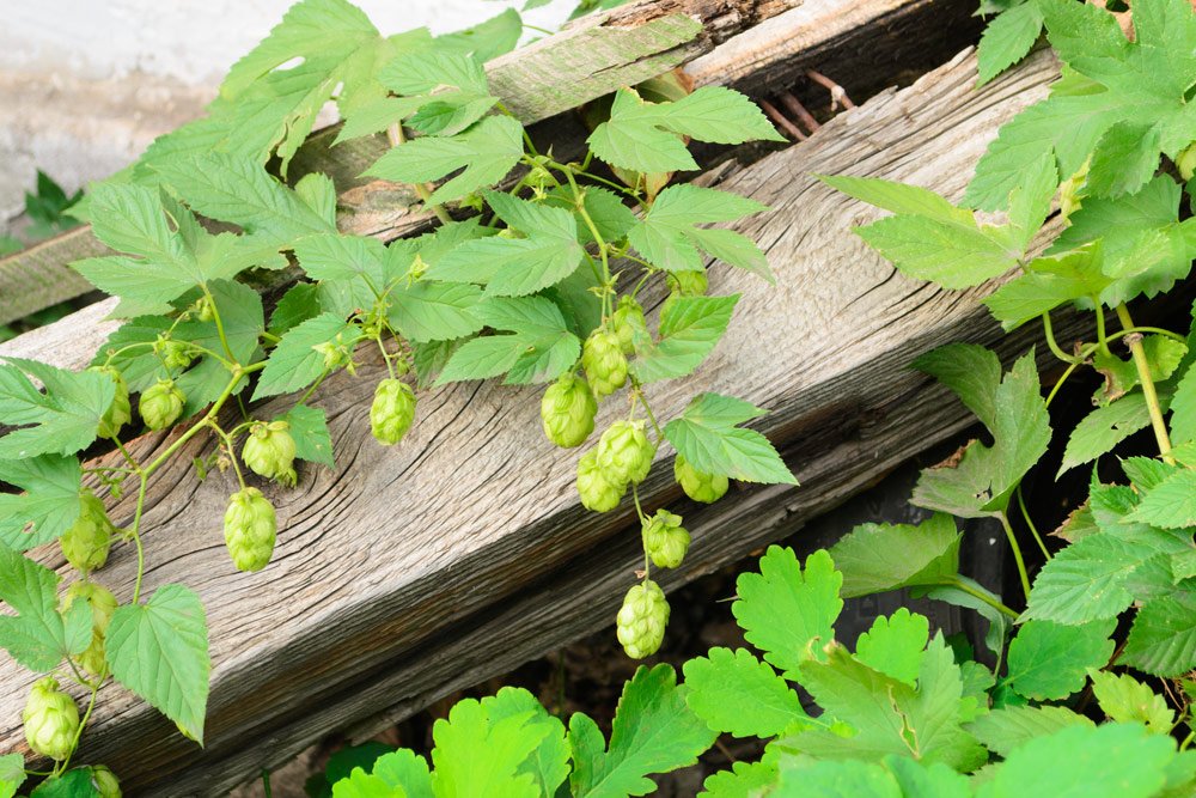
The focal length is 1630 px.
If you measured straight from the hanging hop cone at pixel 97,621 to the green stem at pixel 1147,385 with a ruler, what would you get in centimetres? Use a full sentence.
Between the hanging hop cone at pixel 97,621 and the green stem at pixel 1147,385, the distance is 38.3cm.
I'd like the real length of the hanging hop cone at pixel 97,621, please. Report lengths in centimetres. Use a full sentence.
The true length of the hanging hop cone at pixel 97,621, not its pixel size, is 3.3cm.
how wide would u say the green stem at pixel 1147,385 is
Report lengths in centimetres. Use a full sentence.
A gripper closing on the green stem at pixel 1147,385 needs an opening of about 0.4cm.
